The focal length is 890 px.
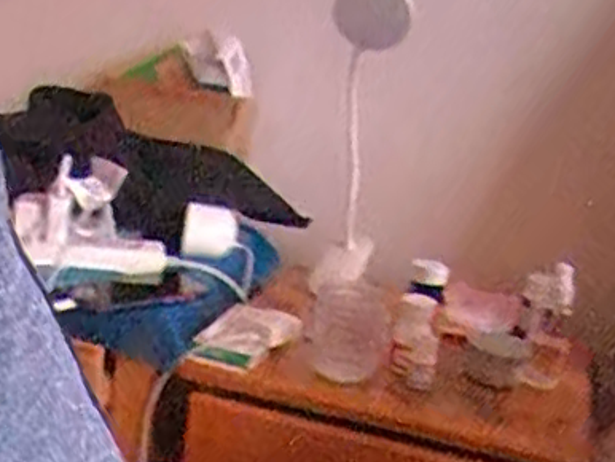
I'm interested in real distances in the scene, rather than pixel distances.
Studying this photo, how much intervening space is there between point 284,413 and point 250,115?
578 millimetres

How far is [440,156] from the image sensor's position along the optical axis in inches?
44.69

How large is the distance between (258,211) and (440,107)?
0.889 feet

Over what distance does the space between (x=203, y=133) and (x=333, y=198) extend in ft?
0.671

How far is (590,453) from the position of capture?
88.1 cm

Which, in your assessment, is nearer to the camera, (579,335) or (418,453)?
(418,453)

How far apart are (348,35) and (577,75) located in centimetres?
39.4

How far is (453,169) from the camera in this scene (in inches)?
44.33

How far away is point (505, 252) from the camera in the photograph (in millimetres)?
1080

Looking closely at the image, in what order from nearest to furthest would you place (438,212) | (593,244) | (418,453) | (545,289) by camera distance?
(418,453)
(593,244)
(545,289)
(438,212)

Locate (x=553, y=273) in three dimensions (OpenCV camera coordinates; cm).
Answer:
(27.9, 4.8, 101.0)

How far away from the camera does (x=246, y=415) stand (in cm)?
92.4

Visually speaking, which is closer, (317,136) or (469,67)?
(469,67)

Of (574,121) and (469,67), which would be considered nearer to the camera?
(574,121)

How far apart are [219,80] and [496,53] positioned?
0.449m

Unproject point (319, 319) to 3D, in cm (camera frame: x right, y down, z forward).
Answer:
(1.4, 10.2, 102.2)

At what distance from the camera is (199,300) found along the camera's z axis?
107.5cm

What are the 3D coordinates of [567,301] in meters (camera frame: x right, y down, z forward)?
(0.292, 0.079, 0.997)

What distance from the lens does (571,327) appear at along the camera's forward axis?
1005 mm

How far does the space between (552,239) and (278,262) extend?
1.307 feet

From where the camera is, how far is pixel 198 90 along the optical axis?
1280mm

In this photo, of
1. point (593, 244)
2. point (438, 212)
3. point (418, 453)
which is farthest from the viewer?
point (438, 212)

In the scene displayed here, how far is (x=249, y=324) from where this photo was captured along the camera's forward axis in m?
0.964
